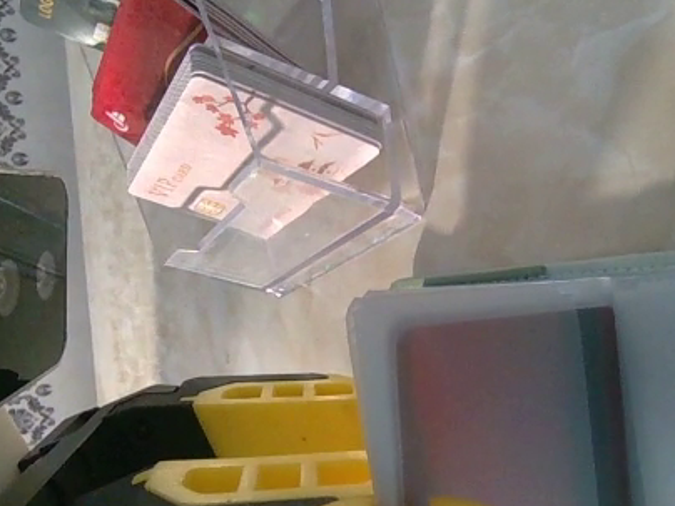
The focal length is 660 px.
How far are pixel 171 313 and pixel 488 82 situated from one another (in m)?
0.30

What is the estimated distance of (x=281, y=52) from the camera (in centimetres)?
18.6

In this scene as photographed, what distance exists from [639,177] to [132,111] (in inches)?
6.82

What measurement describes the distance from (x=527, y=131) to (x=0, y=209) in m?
0.11

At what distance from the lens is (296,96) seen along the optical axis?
0.577ft

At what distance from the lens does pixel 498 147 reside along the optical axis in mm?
156

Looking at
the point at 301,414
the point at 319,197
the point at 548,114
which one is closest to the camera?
the point at 548,114

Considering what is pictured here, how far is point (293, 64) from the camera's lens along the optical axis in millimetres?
183

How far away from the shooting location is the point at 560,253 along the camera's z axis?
141 millimetres

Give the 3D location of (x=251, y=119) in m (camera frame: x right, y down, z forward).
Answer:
(-0.023, -0.036, 0.182)

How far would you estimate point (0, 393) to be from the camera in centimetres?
12.8

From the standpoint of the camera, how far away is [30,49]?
0.69 meters

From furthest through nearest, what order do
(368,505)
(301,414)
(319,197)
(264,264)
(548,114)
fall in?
(264,264) → (319,197) → (301,414) → (548,114) → (368,505)

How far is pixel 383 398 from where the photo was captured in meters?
0.09

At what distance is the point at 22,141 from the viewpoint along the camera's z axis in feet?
2.25

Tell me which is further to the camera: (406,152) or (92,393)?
(92,393)

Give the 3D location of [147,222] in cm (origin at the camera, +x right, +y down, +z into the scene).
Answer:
(-12.2, -1.9, 43.9)

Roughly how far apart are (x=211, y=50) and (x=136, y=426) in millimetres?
95

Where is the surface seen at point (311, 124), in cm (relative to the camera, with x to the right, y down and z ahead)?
(-0.7, -3.4, 18.0)

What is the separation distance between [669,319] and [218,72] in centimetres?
12.0

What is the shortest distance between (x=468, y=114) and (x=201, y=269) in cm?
12.5

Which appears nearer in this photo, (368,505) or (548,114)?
(368,505)

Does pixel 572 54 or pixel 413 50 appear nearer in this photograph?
pixel 572 54
